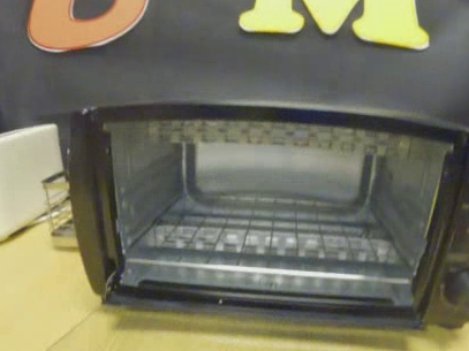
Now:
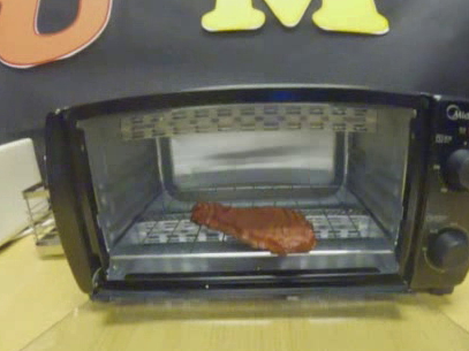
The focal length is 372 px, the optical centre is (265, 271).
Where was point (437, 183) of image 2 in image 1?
[464, 222]
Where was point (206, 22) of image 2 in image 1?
[244, 21]
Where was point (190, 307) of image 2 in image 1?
[201, 320]
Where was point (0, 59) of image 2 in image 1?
[32, 41]
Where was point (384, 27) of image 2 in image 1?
[424, 42]
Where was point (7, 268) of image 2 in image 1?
[20, 256]
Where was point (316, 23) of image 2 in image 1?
[355, 32]
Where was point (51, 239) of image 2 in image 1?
[66, 231]
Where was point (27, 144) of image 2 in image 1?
[51, 130]
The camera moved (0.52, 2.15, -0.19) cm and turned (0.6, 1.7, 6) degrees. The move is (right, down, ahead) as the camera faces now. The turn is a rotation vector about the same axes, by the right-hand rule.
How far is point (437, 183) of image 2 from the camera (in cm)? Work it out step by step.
In image 1: (464, 222)
Lens distortion: too large to triangulate
Depth ≈ 25.1 cm
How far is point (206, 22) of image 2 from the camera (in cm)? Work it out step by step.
In image 1: (244, 21)
Lens distortion: too large to triangulate
Depth ≈ 52.8 cm
